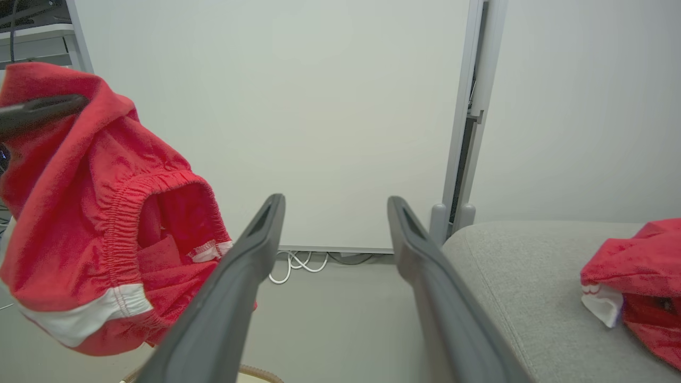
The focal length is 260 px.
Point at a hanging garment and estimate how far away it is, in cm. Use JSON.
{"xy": [80, 213], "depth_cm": 14.7}
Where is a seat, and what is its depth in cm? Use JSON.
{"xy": [511, 277], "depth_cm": 32.9}
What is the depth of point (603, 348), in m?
0.22
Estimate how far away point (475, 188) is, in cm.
71.4
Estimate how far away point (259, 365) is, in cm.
57.2
